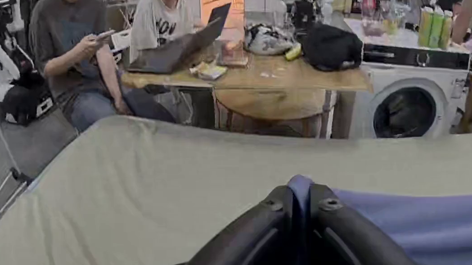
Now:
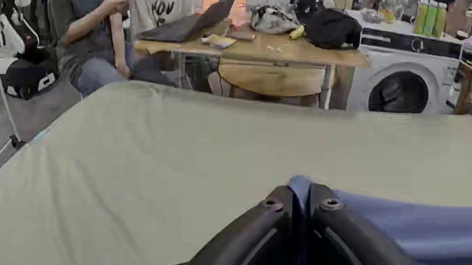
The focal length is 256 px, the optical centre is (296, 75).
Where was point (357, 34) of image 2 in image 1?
[358, 50]
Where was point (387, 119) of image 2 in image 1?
[392, 144]
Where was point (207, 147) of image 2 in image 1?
[201, 196]
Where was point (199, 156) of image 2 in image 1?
[193, 207]
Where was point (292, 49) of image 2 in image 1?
[288, 73]
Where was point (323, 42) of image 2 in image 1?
[321, 63]
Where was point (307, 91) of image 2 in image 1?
[308, 113]
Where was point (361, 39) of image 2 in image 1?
[363, 56]
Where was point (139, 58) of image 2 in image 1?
[128, 90]
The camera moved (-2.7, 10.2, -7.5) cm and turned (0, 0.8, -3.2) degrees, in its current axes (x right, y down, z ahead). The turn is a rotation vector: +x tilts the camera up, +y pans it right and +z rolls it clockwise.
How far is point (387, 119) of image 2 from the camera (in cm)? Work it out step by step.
Same point in image 1: (392, 144)
Lens distortion: too large to triangulate
Estimated depth ≈ 92.9 cm
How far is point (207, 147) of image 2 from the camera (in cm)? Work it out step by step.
Same point in image 1: (201, 196)
Lens distortion: too large to triangulate
Estimated depth ≈ 65.8 cm
